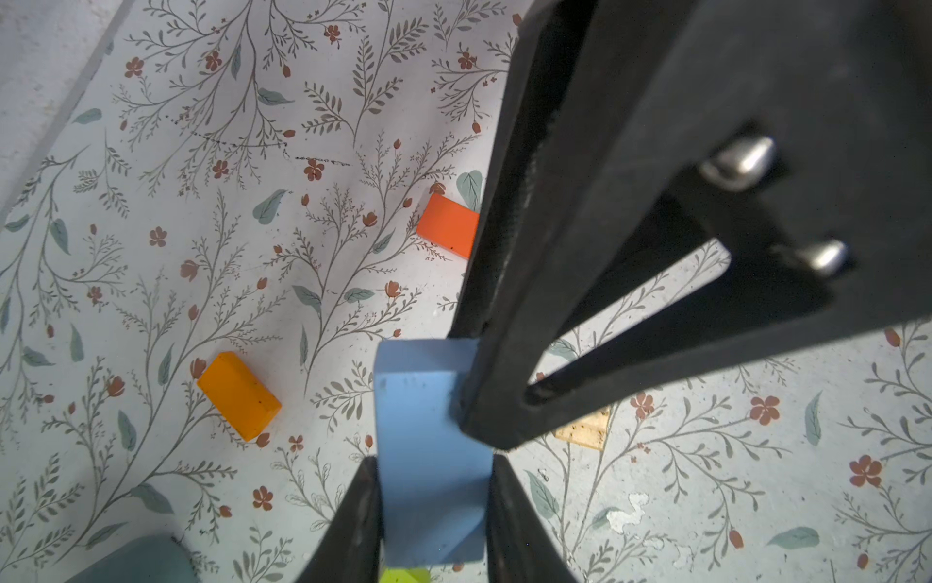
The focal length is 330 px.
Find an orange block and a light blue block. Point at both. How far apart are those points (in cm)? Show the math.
Orange block: at (241, 397), depth ≈ 23.6 cm
Light blue block: at (435, 464), depth ≈ 8.1 cm
Offset across the image ≈ 14.5 cm
Depth offset = 23.6 - 8.1 = 15.5 cm
Distance = √(offset across the image² + depth offset²) = √(14.5² + 15.5²) = 21.2 cm
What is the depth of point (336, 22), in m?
0.267
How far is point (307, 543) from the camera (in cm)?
23.6
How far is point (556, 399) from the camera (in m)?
0.066
